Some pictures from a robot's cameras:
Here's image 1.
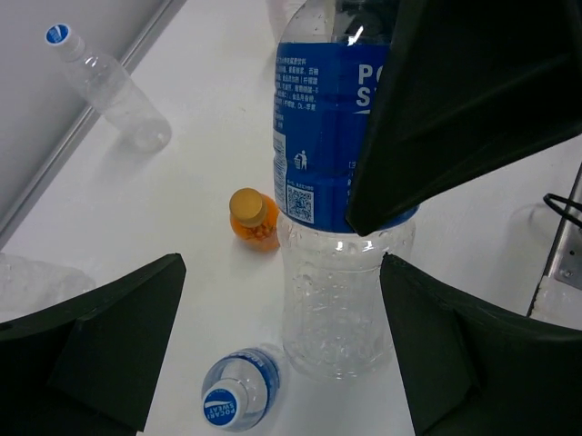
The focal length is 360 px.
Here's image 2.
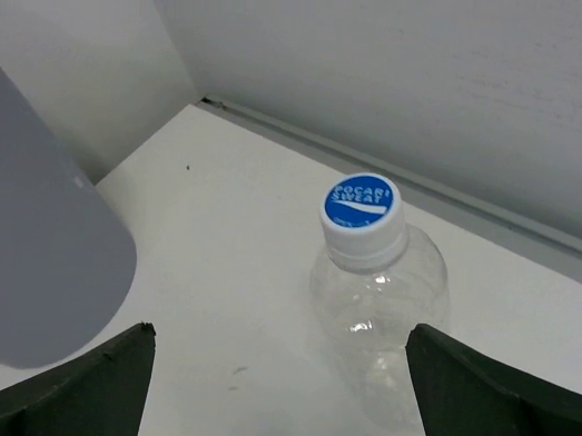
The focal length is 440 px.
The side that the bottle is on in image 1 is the left.
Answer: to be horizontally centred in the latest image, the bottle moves left.
